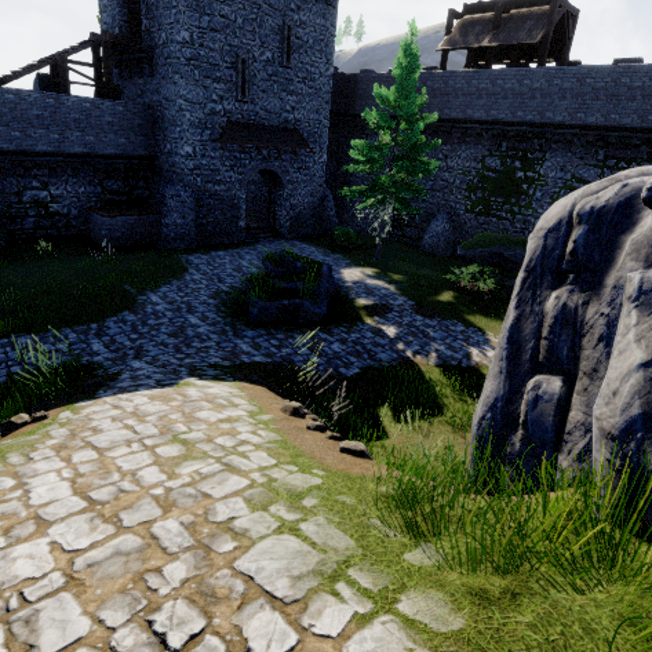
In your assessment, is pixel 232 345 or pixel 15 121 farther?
pixel 15 121

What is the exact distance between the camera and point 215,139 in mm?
22665

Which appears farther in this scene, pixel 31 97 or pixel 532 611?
pixel 31 97

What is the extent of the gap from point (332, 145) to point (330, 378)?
82.8ft

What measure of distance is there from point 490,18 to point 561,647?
30377 millimetres

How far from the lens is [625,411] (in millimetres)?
2791

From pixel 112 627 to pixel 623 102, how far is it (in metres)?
25.2

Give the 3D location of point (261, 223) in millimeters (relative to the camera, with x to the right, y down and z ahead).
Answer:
(-4079, -6500, 27853)

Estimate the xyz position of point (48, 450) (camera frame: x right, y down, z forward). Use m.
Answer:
(-2.65, 1.18, 4.35)

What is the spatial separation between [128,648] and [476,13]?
3180 cm

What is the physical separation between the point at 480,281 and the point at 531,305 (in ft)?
44.6

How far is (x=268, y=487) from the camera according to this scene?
136 inches

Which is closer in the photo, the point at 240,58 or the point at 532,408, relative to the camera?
the point at 532,408

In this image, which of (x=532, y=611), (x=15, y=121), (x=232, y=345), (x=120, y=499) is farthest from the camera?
(x=15, y=121)

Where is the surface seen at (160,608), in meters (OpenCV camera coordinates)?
(-0.80, 1.36, 2.20)

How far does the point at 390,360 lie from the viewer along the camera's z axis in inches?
504

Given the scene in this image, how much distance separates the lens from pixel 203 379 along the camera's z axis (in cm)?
804

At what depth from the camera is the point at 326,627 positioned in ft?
6.77

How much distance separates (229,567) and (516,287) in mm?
4476

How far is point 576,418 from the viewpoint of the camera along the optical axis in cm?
422

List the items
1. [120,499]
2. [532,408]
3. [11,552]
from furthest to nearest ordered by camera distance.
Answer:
[532,408], [120,499], [11,552]

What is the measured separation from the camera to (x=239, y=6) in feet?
69.2

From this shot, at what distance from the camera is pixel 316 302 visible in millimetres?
14526
